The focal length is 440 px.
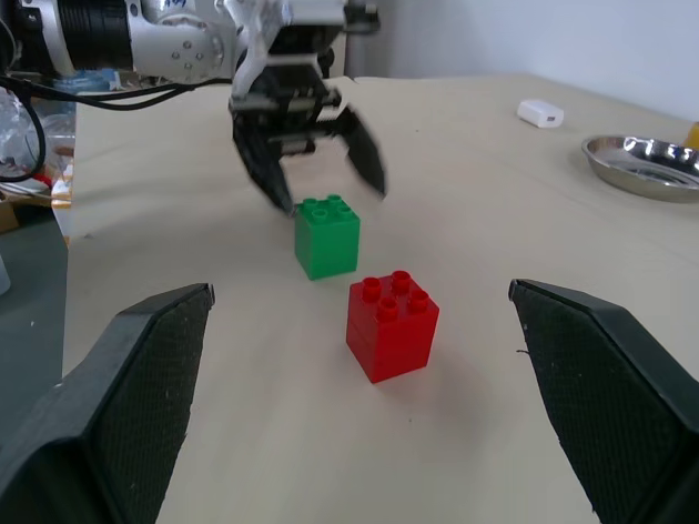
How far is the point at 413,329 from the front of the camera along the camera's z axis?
0.197 meters

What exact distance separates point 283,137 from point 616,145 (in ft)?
1.264

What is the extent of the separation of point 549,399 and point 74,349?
21.7cm

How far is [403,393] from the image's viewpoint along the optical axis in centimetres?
20.4

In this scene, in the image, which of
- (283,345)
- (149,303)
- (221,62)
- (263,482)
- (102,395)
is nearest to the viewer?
(102,395)

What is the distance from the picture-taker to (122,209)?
32.7cm

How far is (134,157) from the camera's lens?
409 millimetres

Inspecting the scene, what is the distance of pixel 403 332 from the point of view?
0.196 m

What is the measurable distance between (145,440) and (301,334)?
0.167 metres

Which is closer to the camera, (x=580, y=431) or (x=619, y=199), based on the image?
(x=580, y=431)

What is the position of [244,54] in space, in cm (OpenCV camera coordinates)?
(-6.8, -13.5, 28.4)

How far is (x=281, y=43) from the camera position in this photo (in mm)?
252

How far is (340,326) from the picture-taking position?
0.239 m

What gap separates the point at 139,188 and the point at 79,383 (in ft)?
1.098

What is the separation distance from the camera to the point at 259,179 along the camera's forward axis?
0.286 m

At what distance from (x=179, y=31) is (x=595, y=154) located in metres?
0.420

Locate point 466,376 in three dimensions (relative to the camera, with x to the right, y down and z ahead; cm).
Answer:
(5.7, 5.6, 21.4)

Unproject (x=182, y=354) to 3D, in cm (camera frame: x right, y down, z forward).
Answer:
(-3.2, 1.8, 8.3)

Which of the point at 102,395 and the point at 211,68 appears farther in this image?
the point at 211,68

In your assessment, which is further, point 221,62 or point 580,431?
point 221,62

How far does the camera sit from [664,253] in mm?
320

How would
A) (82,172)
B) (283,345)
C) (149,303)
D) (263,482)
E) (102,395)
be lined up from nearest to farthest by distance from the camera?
1. (102,395)
2. (149,303)
3. (263,482)
4. (283,345)
5. (82,172)
